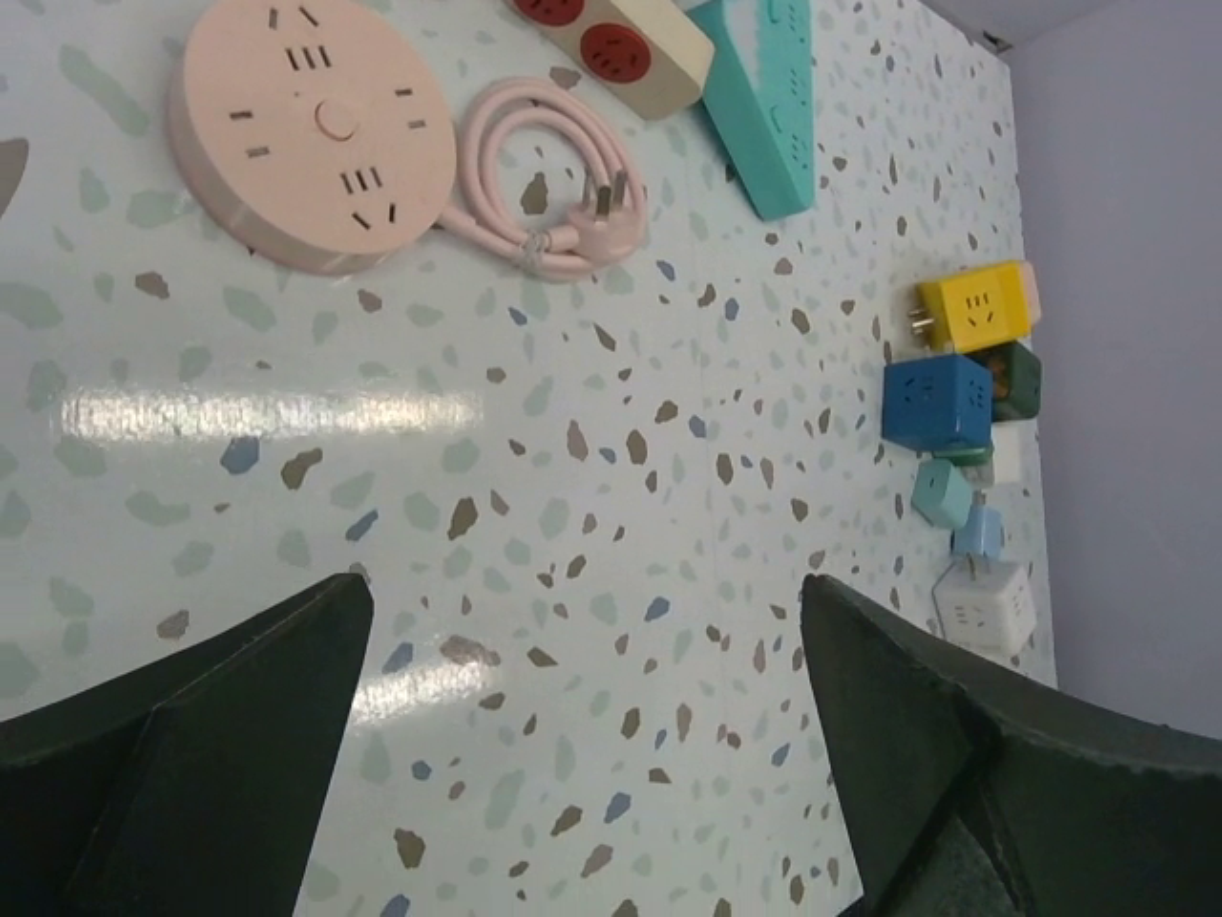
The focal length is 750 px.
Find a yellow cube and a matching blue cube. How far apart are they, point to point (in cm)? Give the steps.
Yellow cube: pixel (986, 306), depth: about 55.8 cm
Matching blue cube: pixel (936, 396), depth: about 53.6 cm
Gap across the image: about 8.5 cm
Depth gap = 55.8 - 53.6 = 2.2 cm
Distance = sqrt(gap across the image^2 + depth gap^2) = sqrt(8.5^2 + 2.2^2) = 8.8 cm
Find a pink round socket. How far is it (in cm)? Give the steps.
Pixel: (312, 132)
Edge pixels: (170, 137), (453, 137)
Size in the image = 453 - 170 = 283 px
Physical size: about 10.2 cm
Distance = focal length * physical size / size in the image = 750 * 10.2 / 283 = 27.0 cm
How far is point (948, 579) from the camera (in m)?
0.60
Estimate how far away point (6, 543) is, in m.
0.23
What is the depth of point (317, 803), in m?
0.12
